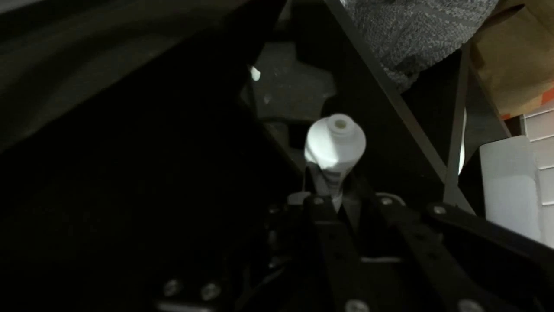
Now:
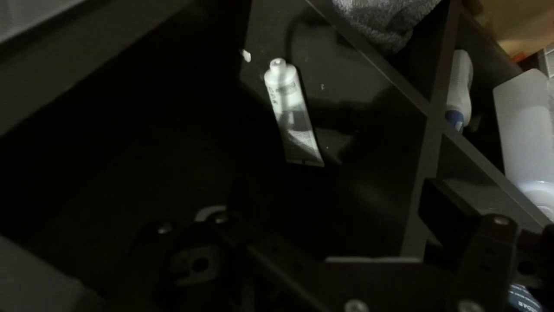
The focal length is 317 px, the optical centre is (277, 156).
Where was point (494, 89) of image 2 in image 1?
[482, 146]
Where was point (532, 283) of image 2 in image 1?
on the gripper
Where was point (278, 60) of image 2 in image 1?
moved
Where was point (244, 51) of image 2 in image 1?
[253, 68]
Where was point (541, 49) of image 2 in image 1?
[521, 114]
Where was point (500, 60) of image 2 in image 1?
[494, 119]
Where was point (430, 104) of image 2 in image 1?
[447, 169]
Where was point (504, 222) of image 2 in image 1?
on the gripper
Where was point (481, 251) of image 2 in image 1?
on the gripper
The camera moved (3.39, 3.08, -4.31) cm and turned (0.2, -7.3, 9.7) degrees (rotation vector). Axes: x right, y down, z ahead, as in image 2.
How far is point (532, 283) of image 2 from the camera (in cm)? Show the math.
In image 1: it moves with the camera, so can't triangulate
Estimated depth ~ 11.3 cm
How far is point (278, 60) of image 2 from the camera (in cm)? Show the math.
In image 1: it moved, so can't triangulate
Estimated depth ~ 29.7 cm
